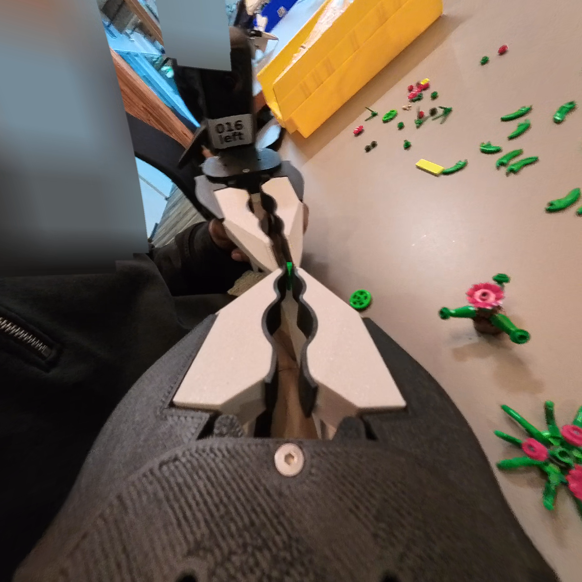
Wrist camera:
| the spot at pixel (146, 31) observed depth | 4667 millimetres |
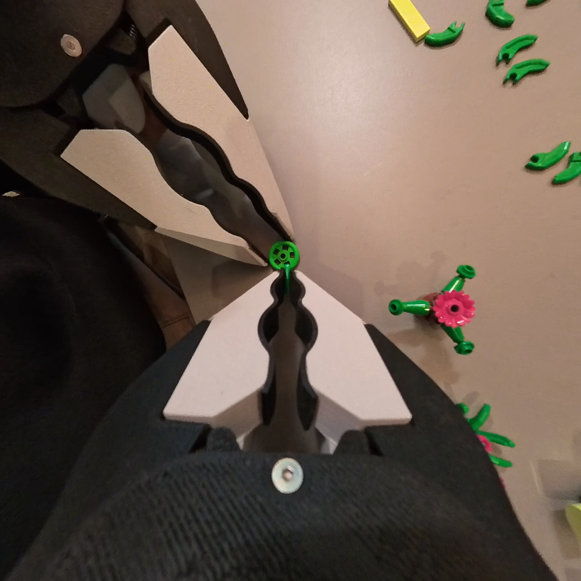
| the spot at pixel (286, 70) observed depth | 171 millimetres |
